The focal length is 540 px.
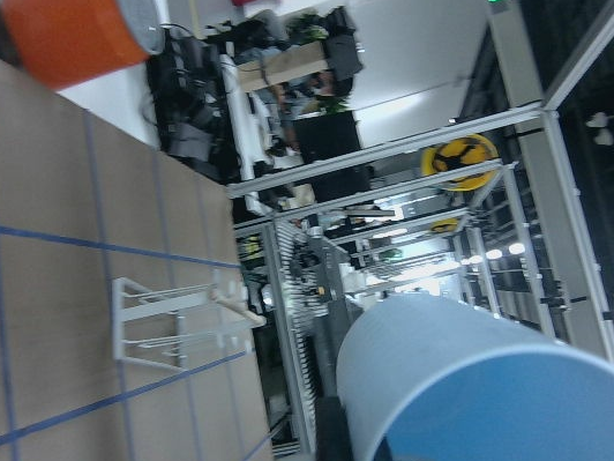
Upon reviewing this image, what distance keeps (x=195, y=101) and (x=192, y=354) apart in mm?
626

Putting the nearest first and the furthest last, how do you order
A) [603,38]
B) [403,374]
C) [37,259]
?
[403,374]
[37,259]
[603,38]

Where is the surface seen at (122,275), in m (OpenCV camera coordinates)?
(-0.311, 0.076, 0.900)

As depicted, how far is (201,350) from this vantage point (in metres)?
1.15

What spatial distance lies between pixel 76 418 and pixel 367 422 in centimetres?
68.6

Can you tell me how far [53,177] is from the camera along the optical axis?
2.552 feet

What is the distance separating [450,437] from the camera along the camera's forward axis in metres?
0.19

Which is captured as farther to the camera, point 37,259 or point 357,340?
point 37,259

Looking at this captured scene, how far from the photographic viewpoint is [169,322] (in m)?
1.03

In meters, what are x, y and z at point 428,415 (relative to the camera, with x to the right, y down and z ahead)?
(0.044, 0.066, 0.191)

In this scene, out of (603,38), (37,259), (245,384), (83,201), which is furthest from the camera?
(245,384)

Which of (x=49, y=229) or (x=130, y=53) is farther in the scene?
(x=130, y=53)

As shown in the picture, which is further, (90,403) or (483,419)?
(90,403)

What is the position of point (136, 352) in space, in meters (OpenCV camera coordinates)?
(-0.284, 0.204, 0.888)

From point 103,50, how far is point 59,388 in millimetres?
501

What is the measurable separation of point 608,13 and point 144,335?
1018mm

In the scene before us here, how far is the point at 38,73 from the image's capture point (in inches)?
32.68

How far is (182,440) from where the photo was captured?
3.190ft

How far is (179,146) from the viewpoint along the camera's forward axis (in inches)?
51.26

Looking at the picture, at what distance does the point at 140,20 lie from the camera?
858 mm

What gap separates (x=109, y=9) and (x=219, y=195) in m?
0.76

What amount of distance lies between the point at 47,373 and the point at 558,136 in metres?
1.24

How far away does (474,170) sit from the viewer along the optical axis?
187.2cm
